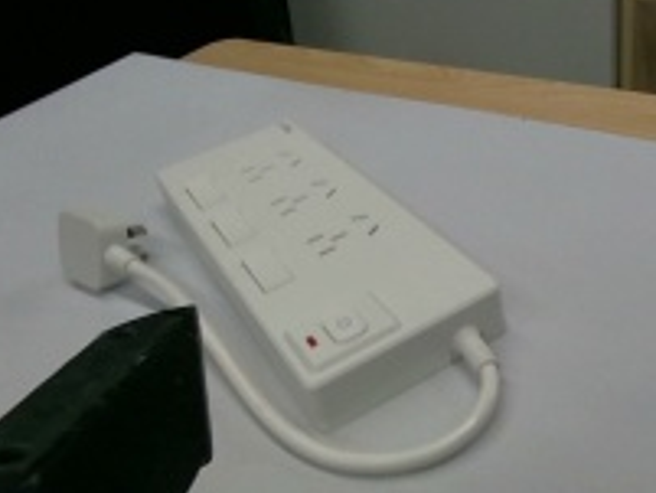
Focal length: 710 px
- Tell me whether the spot at 553,458 is closer to the camera than the spot at 298,83.
- Yep
- Which is at a greater distance from the camera, the spot at 275,253 or the spot at 217,168?
- I'd go with the spot at 217,168.
- Is the spot at 624,403 farther from the camera than the spot at 230,204?
- Nope
- I'd like the distance from the camera to the spot at 634,119.
- Approximately 0.438 m.
- Estimate the real-world distance between the spot at 624,403 and the spot at 298,83.
- Estimated: 0.384 m.
